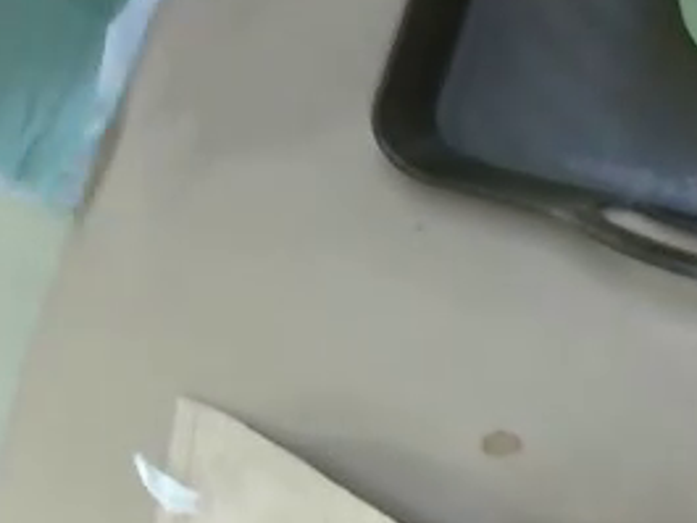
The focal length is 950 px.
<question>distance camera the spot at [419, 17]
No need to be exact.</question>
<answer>~41 centimeters</answer>
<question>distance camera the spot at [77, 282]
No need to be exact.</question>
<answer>~44 centimeters</answer>
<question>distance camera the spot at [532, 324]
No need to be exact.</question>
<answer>~37 centimeters</answer>
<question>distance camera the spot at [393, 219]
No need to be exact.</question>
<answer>~40 centimeters</answer>
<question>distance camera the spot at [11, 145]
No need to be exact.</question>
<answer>~45 centimeters</answer>
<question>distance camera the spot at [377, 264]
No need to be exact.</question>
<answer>~40 centimeters</answer>
